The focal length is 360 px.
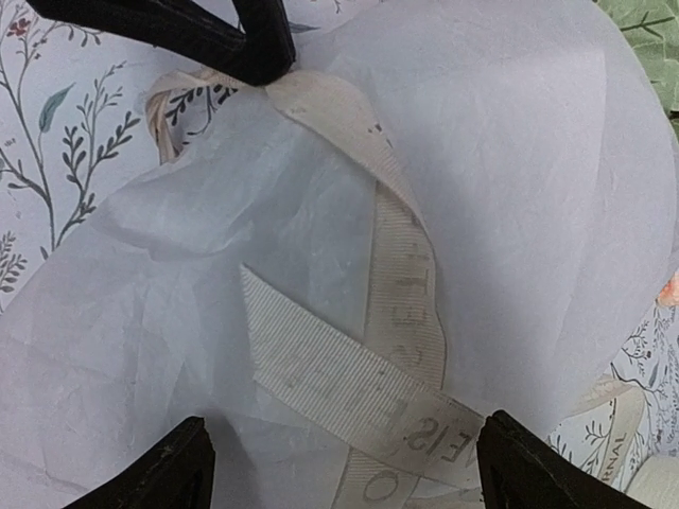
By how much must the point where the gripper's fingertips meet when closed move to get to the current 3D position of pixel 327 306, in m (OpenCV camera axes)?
(-0.005, -0.037, 0.007)

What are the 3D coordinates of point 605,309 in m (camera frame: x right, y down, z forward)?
(0.091, 0.020, 0.101)

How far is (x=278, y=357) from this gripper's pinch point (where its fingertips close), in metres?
0.030

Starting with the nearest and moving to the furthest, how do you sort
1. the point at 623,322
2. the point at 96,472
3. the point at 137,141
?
the point at 96,472
the point at 623,322
the point at 137,141

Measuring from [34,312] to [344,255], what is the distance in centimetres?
10.2

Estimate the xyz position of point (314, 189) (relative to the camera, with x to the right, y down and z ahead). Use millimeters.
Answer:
(-8, -18, 103)

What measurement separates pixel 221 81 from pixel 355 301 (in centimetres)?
8.3

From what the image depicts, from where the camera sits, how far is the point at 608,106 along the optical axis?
3.67 inches

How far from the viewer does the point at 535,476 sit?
2.45 inches

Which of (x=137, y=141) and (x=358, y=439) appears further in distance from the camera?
(x=137, y=141)

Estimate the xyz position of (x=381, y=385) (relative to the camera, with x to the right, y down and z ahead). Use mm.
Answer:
(11, 35, 90)

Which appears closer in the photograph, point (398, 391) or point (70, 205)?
point (398, 391)

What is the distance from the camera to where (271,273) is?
0.102 metres

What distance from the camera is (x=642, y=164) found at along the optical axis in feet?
0.312

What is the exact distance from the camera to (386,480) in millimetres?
88

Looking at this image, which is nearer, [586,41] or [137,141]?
[586,41]

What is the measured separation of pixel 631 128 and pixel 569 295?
6.4 cm

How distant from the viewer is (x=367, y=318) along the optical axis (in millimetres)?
98

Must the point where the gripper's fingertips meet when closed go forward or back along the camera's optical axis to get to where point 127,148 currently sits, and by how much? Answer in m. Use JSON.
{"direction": "forward", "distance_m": 0.038}

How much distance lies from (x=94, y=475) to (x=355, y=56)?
5.87 inches

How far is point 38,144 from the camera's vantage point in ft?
0.383

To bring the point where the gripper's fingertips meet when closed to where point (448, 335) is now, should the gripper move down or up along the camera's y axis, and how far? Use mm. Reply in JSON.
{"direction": "up", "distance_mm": 28}

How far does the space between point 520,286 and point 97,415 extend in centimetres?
12.9

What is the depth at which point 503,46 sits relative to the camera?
9.8 cm

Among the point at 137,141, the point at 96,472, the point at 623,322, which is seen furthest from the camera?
the point at 137,141

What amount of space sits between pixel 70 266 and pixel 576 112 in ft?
0.560

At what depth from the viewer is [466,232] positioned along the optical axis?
99 mm
